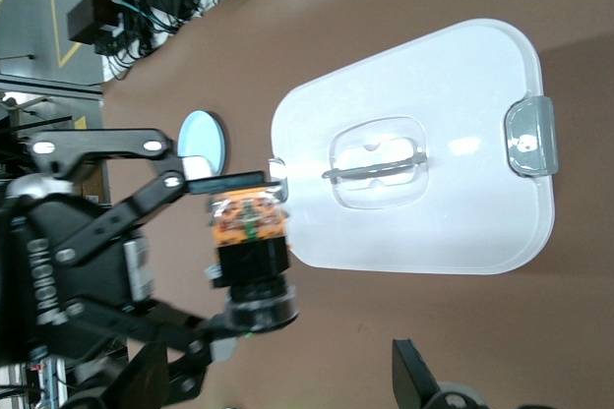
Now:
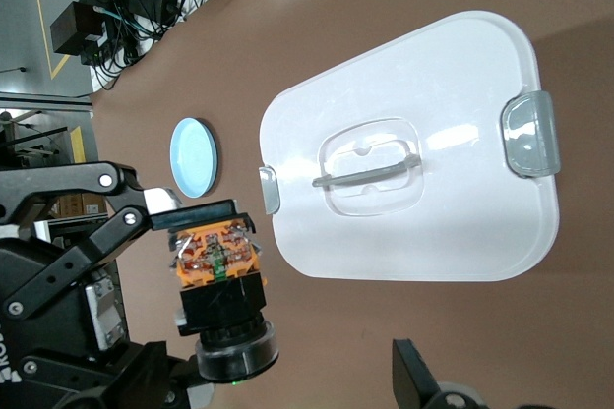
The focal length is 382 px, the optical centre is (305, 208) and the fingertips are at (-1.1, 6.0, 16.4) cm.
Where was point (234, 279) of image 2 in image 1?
[264, 240]
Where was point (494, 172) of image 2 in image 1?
[495, 170]
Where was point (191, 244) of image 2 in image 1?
[228, 205]
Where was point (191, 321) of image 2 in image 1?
[224, 275]
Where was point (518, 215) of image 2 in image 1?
[516, 212]
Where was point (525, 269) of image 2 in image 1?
[521, 264]
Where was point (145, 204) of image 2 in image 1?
[183, 171]
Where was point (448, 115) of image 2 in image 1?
[455, 115]
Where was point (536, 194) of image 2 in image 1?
[534, 192]
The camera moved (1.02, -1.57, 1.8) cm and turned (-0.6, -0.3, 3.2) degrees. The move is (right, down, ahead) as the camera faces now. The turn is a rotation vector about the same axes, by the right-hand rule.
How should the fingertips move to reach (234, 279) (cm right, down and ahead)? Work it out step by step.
Same point in image 1: (264, 240)
Lens distortion: small
Without the rotation = (264, 240) rotated by (0.6, 0.3, -3.2) degrees = (268, 238)
Parallax in y = 238 - 279 = -41 px
Pixels from centre = 238 - 208 = 30 px
Depth = (focal length * move down - pixels from centre * move ahead) / parallax = (382 * (-1.57) - 30 * 1.8) / (-41) = (-599.74 - 54) / (-41) = -653.74 / (-41) = 15.9 cm
Right of the camera = (x - centre x) * depth / focal length = (234 - 305) * 15.9 / 382 = -3.0 cm
Down from the camera = (y - centre y) * depth / focal length = (279 - 208) * 15.9 / 382 = 3.0 cm
From the fingertips = (right, down, depth) - fingertips = (-3.0, 3.0, 15.9) - (-1.1, 6.0, 16.4) = (-1.9, -3.0, -0.5) cm
Between the fingers? no
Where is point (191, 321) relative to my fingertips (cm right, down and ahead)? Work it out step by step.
Same point in image 1: (224, 275)
Lens distortion: small
Without the rotation = (224, 275) rotated by (0.6, 0.3, -3.2) degrees = (230, 275)
Parallax in y = 275 - 321 = -46 px
Pixels from centre = 275 - 208 = 67 px
Depth = (focal length * move down - pixels from centre * move ahead) / parallax = (382 * (-1.57) - 67 * 1.8) / (-46) = (-599.74 - 120.6) / (-46) = -720.34 / (-46) = 15.7 cm
Right of the camera = (x - centre x) * depth / focal length = (191 - 305) * 15.7 / 382 = -4.7 cm
Down from the camera = (y - centre y) * depth / focal length = (321 - 208) * 15.7 / 382 = 4.6 cm
From the fingertips = (right, down, depth) - fingertips = (-4.7, 4.6, 15.7) - (-1.1, 6.0, 16.4) = (-3.6, -1.4, -0.7) cm
Between the fingers? maybe
